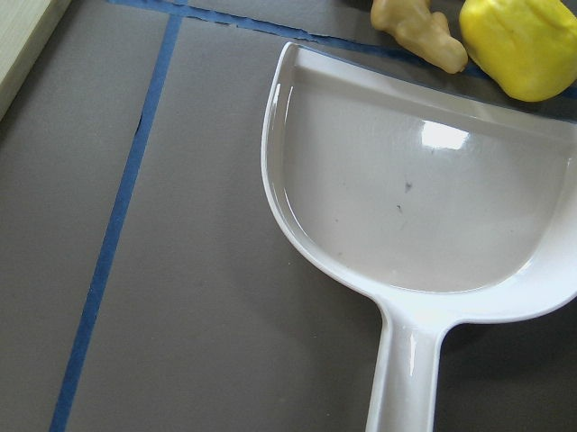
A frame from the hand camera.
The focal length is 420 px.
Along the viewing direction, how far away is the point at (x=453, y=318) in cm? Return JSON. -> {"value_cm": 22.9}
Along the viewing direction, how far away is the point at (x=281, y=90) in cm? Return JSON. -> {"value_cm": 29.6}
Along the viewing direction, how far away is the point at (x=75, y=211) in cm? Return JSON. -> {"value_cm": 28.5}
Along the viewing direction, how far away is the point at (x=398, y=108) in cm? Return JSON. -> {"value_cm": 30.5}
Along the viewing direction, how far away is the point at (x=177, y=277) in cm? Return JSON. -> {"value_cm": 28.0}
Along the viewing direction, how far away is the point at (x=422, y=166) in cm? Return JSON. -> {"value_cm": 29.8}
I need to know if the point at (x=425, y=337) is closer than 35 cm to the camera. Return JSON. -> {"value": true}
